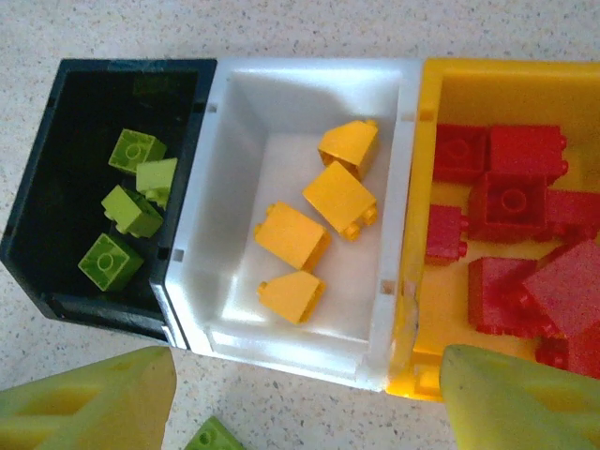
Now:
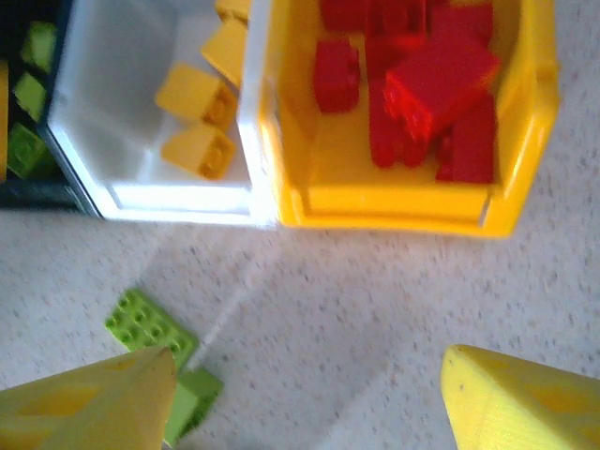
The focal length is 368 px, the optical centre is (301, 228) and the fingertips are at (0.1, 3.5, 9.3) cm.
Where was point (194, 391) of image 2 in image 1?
out of view
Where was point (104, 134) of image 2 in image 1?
[206, 277]
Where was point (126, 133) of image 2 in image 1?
[220, 267]
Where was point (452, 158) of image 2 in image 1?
[567, 354]
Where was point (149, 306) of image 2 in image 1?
[229, 442]
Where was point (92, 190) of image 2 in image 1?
[188, 331]
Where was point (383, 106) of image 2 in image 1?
[504, 294]
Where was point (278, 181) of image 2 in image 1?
[398, 366]
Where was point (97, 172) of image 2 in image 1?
[198, 317]
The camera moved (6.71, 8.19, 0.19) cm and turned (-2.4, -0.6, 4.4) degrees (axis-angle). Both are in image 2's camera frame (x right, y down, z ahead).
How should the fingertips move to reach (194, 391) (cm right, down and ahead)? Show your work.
Same point in image 1: out of view, so can't triangulate
Estimated depth ≈ 20.6 cm
Right of the camera = (x - centre x) * depth / focal length = (194 - 301) * 20.6 / 368 = -6.0 cm
Down from the camera = (y - centre y) * depth / focal length = (391 - 228) * 20.6 / 368 = 9.1 cm
Offset = (right, down, depth) - fingertips = (-6.0, 9.1, 20.6) - (0.1, 3.5, 9.3) = (-6.1, 5.6, 11.3) cm
Would the fingertips close on that exact spot? no
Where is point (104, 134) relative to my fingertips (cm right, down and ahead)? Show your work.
Same point in image 1: (206, 277)
Lens distortion: small
With the camera's turn undone = (206, 277) rotated by (2.4, 0.6, -4.4) degrees = (214, 268)
Parallax in y = 268 - 134 = 134 px
Pixels from centre = 268 - 228 = 40 px
Depth = (focal length * move down - pixels from centre * move ahead) / parallax = (368 * 8.19 - 40 * 0.19) / 134 = (3013.92 - 7.6) / 134 = 3006.32 / 134 = 22.4 cm
Right of the camera = (x - centre x) * depth / focal length = (104 - 301) * 22.4 / 368 = -12.0 cm
Down from the camera = (y - centre y) * depth / focal length = (134 - 228) * 22.4 / 368 = -5.7 cm
Offset = (right, down, depth) - fingertips = (-12.0, -5.7, 22.4) - (0.1, 3.5, 9.3) = (-12.1, -9.2, 13.1) cm
Would the fingertips close on that exact spot? no
